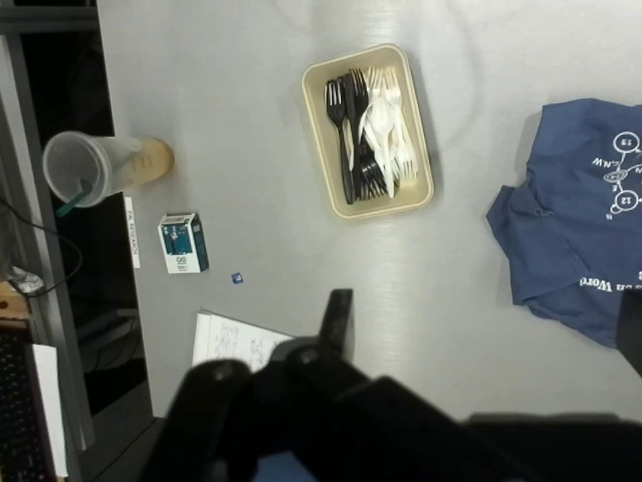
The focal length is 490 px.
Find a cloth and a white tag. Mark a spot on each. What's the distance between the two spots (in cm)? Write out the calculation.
Cloth: pixel (596, 223), depth ≈ 66.2 cm
White tag: pixel (130, 209), depth ≈ 84.0 cm
Difference across the image ≈ 72.4 cm
Depth difference = 84.0 - 66.2 = 17.8 cm
Total distance = sqrt(difference across the image^2 + depth difference^2) = sqrt(72.4^2 + 17.8^2) = 74.6 cm
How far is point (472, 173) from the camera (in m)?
0.712
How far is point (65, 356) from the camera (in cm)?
90.9
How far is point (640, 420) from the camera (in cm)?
76.0
